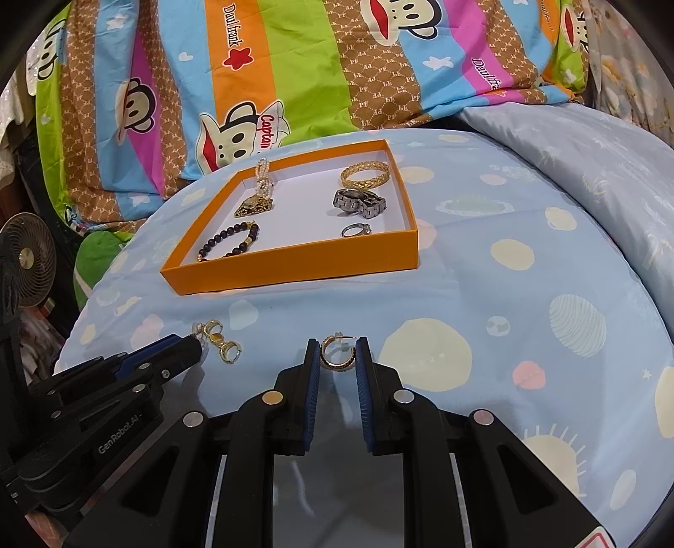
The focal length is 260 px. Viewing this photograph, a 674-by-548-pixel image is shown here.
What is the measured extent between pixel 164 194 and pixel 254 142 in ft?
0.90

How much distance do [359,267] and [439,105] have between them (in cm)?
42.9

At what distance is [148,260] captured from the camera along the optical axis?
276mm

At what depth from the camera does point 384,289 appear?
160 millimetres

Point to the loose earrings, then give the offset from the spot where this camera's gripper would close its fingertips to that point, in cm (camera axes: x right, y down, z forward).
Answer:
[219, 337], offset (-8.3, 0.0, 3.3)

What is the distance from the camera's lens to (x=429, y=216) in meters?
0.20

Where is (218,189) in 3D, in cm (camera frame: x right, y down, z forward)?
(-19.1, -14.9, 36.2)

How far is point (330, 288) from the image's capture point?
16.9 centimetres

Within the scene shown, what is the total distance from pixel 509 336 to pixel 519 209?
136 mm

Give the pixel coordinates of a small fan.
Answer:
(25, 257)

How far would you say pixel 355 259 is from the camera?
16.2 centimetres

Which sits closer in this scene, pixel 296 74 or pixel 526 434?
pixel 526 434

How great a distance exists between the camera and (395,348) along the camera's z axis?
131 mm

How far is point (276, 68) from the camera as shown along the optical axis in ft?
1.30

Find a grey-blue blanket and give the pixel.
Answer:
(589, 147)

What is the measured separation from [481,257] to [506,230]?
4.4cm

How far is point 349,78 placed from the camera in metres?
0.41

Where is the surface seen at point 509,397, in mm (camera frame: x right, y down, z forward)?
(81, 54, 97)

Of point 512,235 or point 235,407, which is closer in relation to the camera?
point 235,407

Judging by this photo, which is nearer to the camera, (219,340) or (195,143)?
(219,340)
